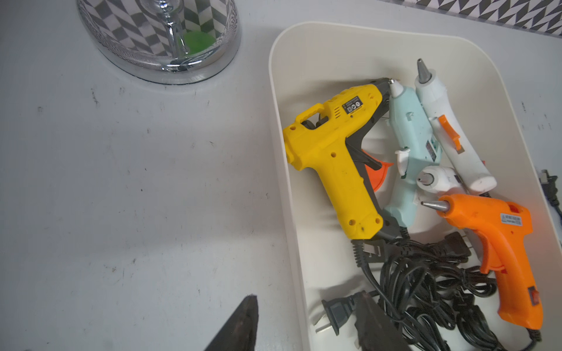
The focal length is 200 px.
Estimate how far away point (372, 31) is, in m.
0.187
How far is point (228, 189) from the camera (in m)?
0.201
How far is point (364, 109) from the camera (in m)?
0.194
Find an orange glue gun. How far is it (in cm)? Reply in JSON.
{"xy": [498, 220], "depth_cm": 18.6}
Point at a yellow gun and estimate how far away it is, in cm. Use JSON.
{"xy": [323, 146], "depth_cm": 17.9}
